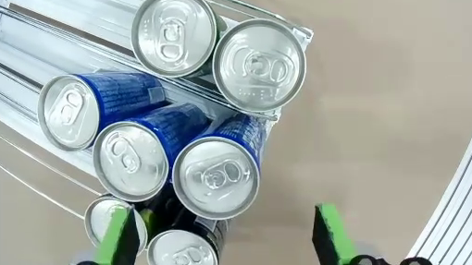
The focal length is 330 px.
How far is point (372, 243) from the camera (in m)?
0.329
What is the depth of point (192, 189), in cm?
19.5
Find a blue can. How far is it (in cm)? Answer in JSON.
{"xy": [217, 166], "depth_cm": 19.2}
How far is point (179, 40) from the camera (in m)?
0.187
